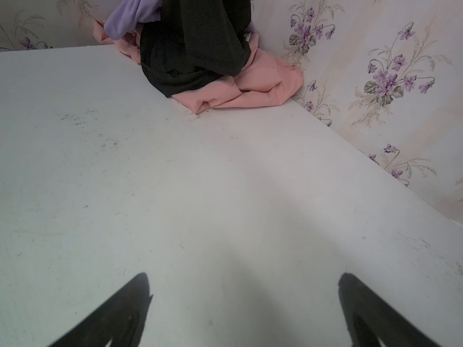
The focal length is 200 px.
Lateral alignment with the black cloth at pixel <193, 46>: which direction should the gripper move?
Answer: left
Tell me: which way should the gripper move sideways to line up with the salmon-pink garment at pixel <266, 82>, left or right?
Answer: right
